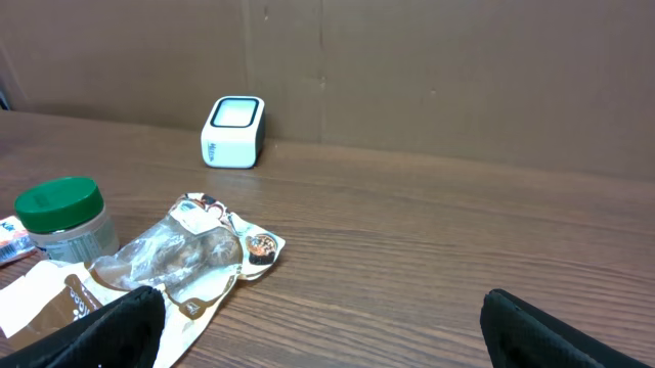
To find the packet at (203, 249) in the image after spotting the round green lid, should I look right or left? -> right
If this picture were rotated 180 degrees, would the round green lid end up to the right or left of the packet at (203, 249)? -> right
